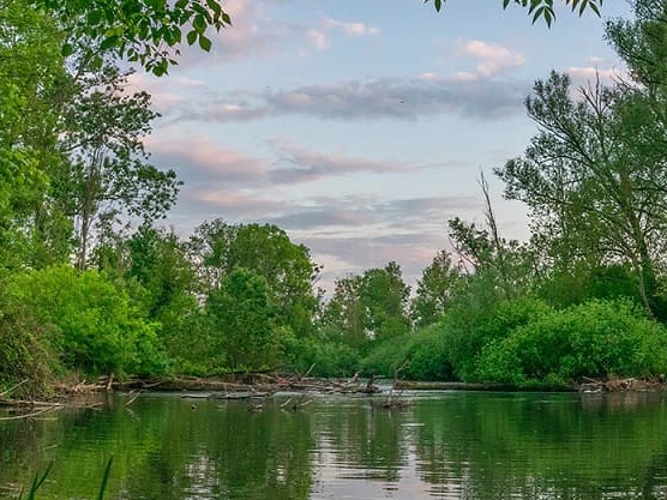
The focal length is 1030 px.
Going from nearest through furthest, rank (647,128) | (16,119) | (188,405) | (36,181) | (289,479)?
(289,479), (36,181), (16,119), (188,405), (647,128)

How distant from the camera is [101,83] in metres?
43.4

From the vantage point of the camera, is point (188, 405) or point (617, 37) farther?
point (617, 37)

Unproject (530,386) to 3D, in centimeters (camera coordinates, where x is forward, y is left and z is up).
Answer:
(4215, -819, -566)

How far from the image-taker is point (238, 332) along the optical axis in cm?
4898

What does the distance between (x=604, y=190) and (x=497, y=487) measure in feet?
114

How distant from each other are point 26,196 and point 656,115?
31968 millimetres

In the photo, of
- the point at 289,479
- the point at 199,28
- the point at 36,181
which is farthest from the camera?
the point at 36,181

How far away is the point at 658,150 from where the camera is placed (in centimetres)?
4343

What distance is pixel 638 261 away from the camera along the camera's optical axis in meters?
45.1

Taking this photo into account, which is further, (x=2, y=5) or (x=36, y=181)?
(x=2, y=5)

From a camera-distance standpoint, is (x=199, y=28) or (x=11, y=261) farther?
(x=11, y=261)

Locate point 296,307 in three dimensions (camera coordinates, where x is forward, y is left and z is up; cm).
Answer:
(6782, 235, -381)

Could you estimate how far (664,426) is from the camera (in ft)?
68.5

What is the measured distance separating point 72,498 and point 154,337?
3256cm

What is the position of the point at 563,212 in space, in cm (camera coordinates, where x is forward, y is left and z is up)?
(4744, -1060, 170)

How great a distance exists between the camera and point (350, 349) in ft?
205

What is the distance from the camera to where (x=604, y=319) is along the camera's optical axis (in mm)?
41348

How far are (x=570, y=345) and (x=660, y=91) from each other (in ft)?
38.1

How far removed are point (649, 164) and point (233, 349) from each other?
20824mm

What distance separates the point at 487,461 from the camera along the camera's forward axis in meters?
14.9

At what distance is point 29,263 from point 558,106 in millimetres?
25463

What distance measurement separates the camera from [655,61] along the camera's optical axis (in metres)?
43.8
